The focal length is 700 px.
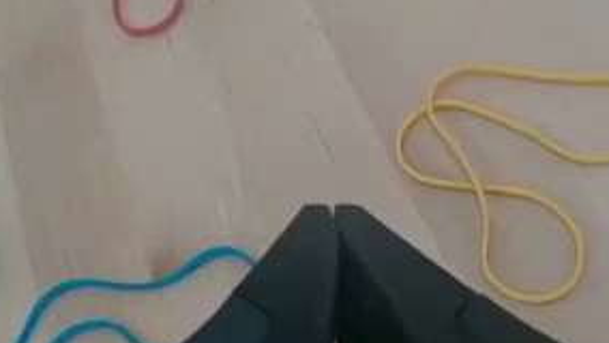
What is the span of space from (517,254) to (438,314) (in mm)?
150

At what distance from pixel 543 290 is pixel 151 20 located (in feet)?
0.611

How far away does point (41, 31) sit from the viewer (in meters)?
0.308

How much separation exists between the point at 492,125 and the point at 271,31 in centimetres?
9.3

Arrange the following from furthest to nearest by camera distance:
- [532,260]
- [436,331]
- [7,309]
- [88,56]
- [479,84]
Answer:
1. [88,56]
2. [7,309]
3. [479,84]
4. [532,260]
5. [436,331]

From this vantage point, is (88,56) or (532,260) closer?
(532,260)

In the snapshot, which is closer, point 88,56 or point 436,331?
point 436,331

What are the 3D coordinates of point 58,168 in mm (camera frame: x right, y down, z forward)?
(-99, -1, 276)

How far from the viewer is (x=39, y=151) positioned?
0.928 feet

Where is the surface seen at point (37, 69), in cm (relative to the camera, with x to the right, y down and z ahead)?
(-11.8, -4.5, 30.0)

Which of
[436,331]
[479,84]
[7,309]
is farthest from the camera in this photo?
[7,309]

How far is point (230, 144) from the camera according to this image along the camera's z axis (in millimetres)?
258

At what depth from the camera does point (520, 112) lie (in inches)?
9.09

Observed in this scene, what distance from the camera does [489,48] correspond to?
242 millimetres

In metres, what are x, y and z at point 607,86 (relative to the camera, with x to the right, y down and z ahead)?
(0.096, -0.027, 0.226)

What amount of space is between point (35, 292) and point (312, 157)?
0.116 metres

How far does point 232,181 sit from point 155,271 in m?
0.042

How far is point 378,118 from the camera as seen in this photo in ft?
0.803

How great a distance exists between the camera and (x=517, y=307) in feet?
0.688

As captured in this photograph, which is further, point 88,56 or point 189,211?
point 88,56

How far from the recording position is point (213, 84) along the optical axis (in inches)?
10.63

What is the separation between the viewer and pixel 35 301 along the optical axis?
0.845 feet

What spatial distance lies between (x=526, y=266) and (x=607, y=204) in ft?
0.100
